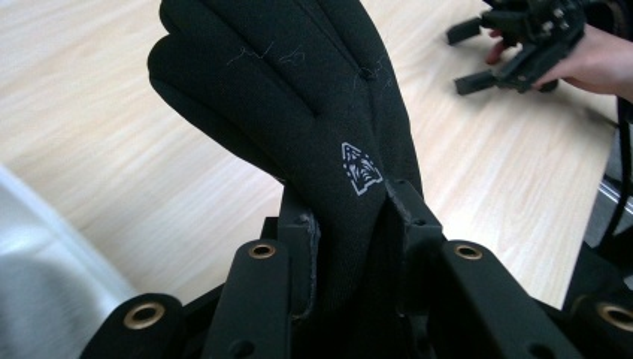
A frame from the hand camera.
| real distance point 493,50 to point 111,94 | 450 millimetres. |
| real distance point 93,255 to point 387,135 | 229 millimetres. |
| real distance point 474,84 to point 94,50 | 395 millimetres. |
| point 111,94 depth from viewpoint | 291 millimetres. |
